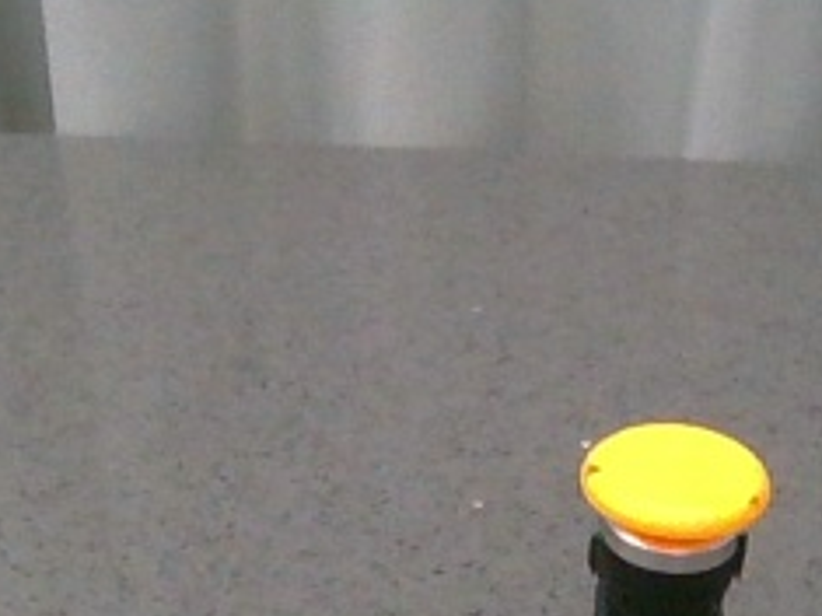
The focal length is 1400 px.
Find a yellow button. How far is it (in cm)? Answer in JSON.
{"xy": [666, 481], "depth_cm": 28.4}
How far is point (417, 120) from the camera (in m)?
0.69
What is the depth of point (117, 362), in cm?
48.5
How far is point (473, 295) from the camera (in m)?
0.54
